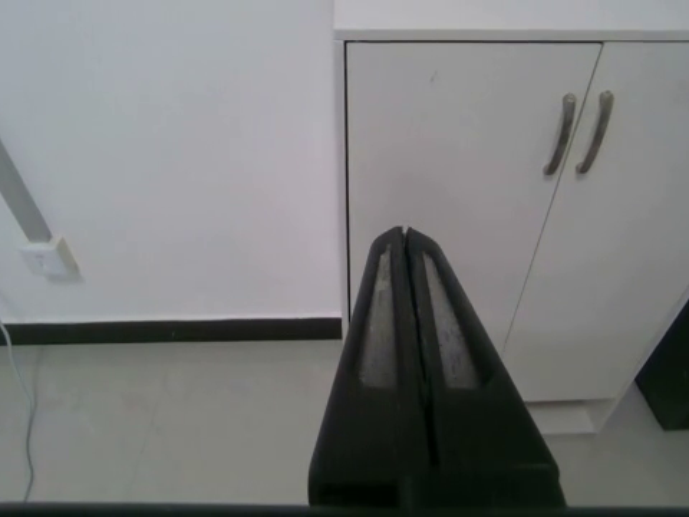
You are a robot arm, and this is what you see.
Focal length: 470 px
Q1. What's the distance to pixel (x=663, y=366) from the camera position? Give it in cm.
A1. 95.0cm.

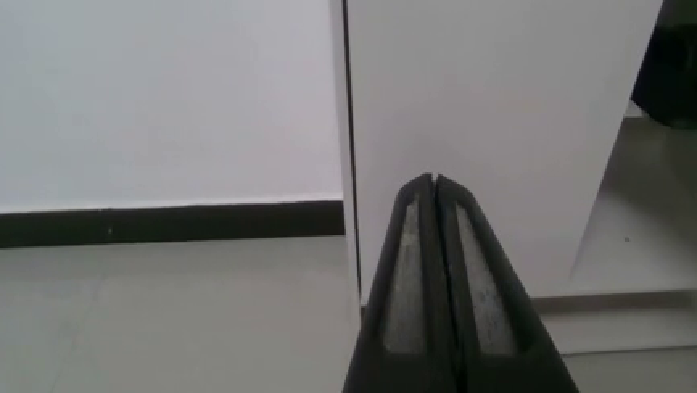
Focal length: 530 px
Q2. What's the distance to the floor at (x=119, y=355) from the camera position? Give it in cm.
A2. 77.5cm.

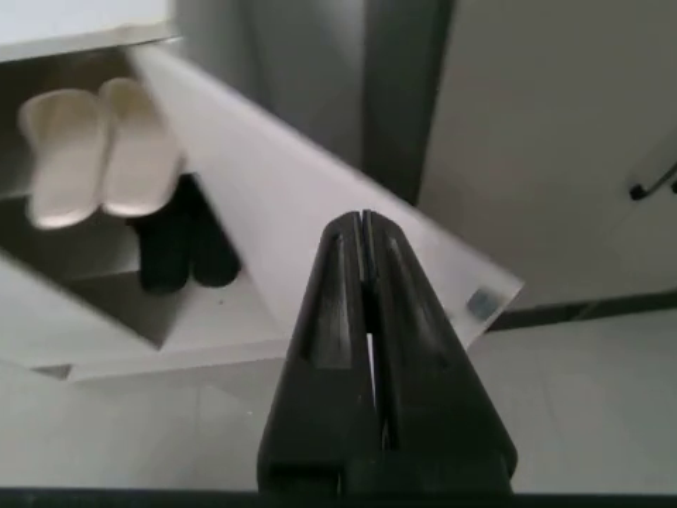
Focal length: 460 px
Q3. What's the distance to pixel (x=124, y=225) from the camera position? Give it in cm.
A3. 75.7cm.

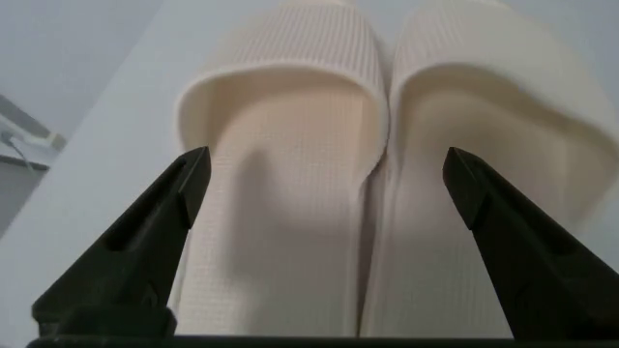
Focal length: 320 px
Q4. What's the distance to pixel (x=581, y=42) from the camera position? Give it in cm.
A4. 21.1cm.

